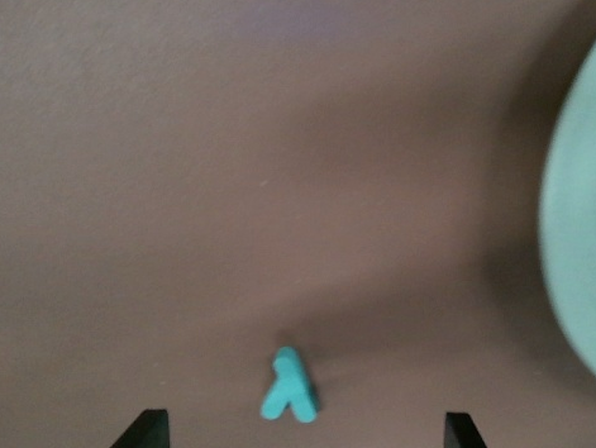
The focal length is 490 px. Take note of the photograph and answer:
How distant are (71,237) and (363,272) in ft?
0.381

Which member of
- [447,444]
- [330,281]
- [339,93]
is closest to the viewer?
[447,444]

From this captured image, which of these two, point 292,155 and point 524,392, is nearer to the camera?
point 292,155

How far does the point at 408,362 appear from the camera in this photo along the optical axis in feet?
0.674

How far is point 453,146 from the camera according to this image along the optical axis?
0.175 meters

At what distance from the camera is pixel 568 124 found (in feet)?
0.493

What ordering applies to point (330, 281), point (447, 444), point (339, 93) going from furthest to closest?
point (330, 281)
point (339, 93)
point (447, 444)

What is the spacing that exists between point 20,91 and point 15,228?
5.3 cm

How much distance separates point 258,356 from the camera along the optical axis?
211 millimetres

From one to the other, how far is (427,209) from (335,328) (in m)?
0.063

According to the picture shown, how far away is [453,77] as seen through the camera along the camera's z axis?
0.168 meters

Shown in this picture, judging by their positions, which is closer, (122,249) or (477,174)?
(477,174)

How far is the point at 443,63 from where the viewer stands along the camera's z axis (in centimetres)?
16.7

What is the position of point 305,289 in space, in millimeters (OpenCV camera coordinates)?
(3, 27, 199)

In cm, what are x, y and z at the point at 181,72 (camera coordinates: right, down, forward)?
(-4.0, -5.3, 17.8)

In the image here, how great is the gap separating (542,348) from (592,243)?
53 mm

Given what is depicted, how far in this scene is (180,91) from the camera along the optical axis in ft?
0.589

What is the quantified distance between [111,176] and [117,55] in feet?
0.143

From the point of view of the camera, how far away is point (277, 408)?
21.0cm

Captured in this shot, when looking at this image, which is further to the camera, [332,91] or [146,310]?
[146,310]

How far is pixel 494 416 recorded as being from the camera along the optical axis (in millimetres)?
210

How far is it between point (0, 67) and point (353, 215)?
0.135 meters

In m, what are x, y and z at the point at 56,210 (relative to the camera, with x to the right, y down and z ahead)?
(-0.093, -0.005, 0.198)
